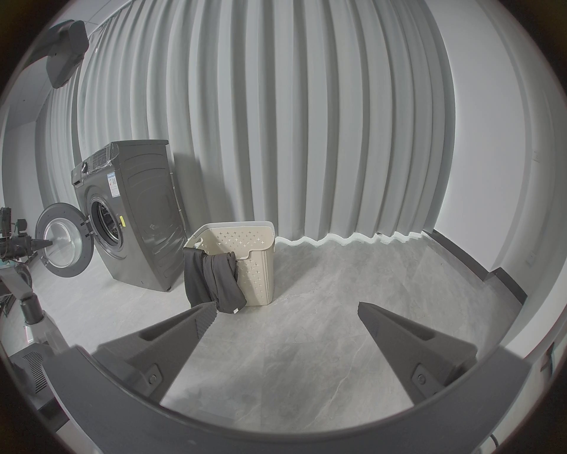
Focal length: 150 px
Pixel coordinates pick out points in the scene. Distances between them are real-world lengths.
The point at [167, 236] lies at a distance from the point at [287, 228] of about 83.1 cm.
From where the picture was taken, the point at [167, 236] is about 79.3 cm away.
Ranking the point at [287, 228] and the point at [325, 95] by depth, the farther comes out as the point at [287, 228].
